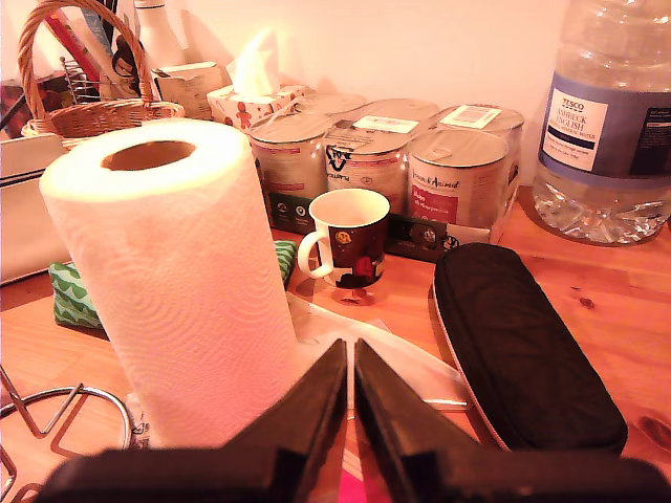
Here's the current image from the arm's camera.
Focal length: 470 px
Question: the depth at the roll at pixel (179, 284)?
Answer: 24.6 cm.

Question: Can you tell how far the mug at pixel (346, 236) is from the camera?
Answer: 46.1 cm.

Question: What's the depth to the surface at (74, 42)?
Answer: 73.8 cm.

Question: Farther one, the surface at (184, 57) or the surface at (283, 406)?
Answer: The surface at (184, 57).

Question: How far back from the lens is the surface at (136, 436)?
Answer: 36.2 cm.

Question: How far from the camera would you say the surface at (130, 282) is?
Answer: 24.1 cm.

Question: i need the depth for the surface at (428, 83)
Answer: 65.4 cm.

